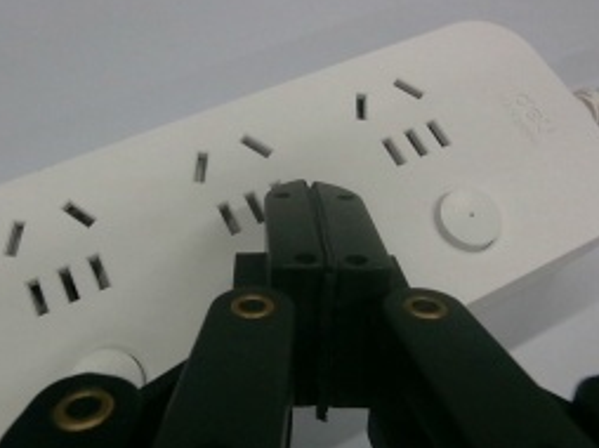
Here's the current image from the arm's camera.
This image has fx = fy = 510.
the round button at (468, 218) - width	1.4 cm
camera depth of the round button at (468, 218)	11.1 cm
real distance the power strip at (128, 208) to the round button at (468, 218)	7.3 cm
